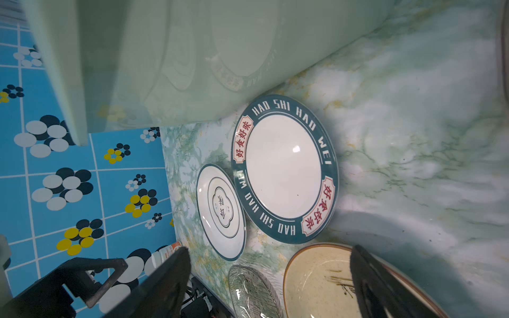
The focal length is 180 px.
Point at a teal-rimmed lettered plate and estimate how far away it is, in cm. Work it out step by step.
Pixel: (283, 155)
Edge pixels: (275, 95), (294, 243)
Size in pixels = √((294 - 275)² + (243 - 95)²) = 149 px
Real size ≈ 17.3 cm
Depth = focal length × real size / size in pixels = 180 × 17.3 / 149 = 20.9 cm
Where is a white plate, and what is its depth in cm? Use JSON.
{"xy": [220, 210], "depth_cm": 37.0}
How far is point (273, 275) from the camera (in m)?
0.29
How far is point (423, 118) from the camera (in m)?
0.14
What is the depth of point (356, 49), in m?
0.16
